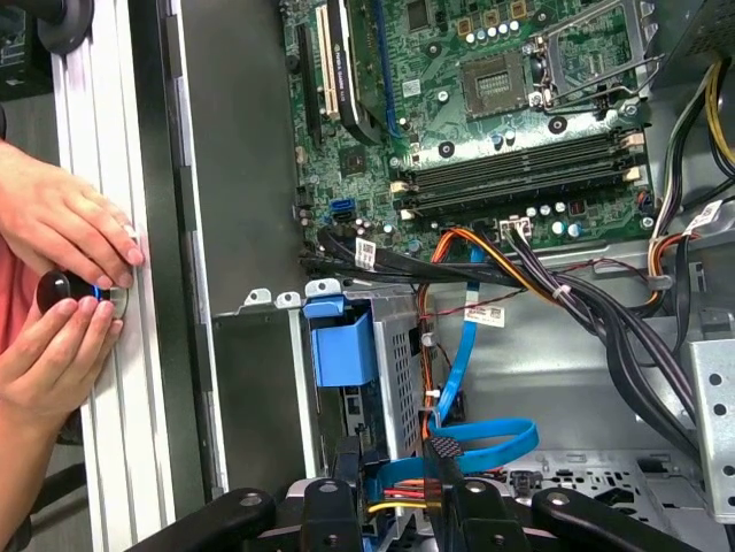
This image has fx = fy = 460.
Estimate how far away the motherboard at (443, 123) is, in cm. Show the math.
True span ≈ 25.0 cm
Endpoints: (295, 133), (646, 111)
Apparent span = √((646 - 295)² + (133 - 111)²) = 352 px
Distance from the camera = focal length · true span / apparent span = 460 · 25.0 / 352 = 32.7 cm
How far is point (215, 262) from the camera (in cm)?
22.8
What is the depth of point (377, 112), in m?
0.31
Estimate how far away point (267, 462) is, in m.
0.27
